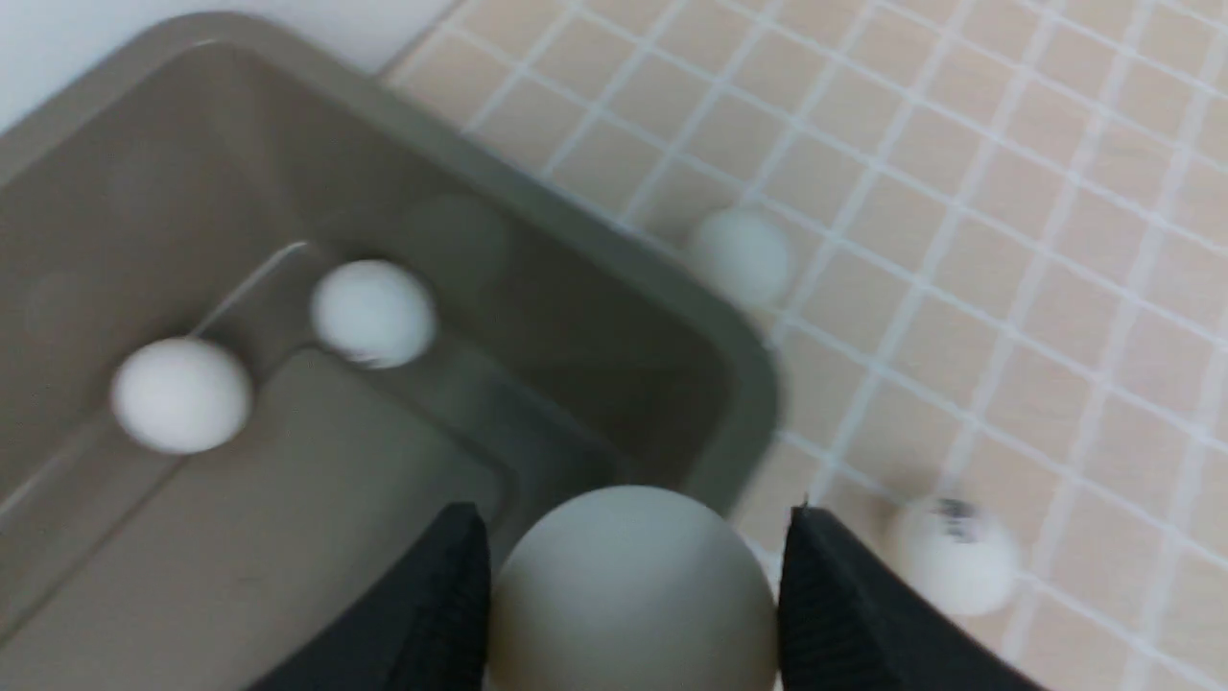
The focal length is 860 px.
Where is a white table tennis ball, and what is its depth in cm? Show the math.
Position in the image: (180, 385)
Opposite edges: (163, 340), (200, 451)
Size in pixels = √((200 - 163)² + (451 - 340)²) = 117 px
Physical size ≈ 3.8 cm
Distance from the camera = focal length · physical size / size in pixels = 860 · 3.8 / 117 = 27.9 cm
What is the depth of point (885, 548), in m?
0.314
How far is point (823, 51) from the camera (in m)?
0.423
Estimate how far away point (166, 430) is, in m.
0.277
